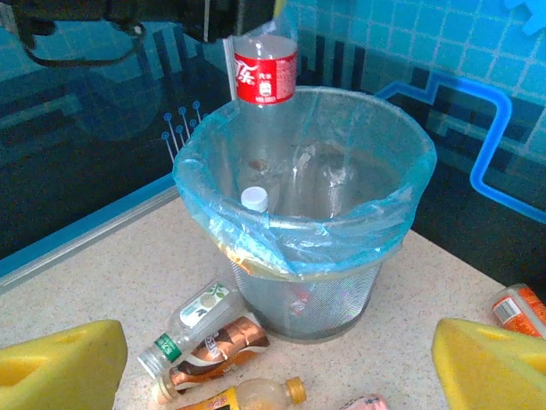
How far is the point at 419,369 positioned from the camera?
0.478m

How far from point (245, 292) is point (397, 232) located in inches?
9.31

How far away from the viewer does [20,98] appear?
0.568 m

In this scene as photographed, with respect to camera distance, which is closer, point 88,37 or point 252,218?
point 252,218

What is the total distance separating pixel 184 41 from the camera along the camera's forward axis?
2.306ft

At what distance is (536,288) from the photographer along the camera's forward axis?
1.714 feet

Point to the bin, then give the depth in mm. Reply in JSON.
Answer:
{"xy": [300, 225], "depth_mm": 312}

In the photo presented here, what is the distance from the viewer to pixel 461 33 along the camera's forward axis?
17.30 inches

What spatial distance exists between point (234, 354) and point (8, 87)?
0.540 m

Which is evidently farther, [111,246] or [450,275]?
[111,246]

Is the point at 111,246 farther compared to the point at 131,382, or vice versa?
the point at 111,246

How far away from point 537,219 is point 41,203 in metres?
0.840

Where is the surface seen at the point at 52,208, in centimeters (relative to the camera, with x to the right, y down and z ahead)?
(-44.3, 0.7, 69.5)

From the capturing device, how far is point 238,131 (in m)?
0.461

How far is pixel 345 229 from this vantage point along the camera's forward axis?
312mm

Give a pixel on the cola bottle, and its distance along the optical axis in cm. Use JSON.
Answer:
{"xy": [263, 74], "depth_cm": 32.9}

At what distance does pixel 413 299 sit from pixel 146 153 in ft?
2.011

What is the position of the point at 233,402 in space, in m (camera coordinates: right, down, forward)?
(-0.047, 0.231, 0.404)

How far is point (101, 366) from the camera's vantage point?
0.265 ft
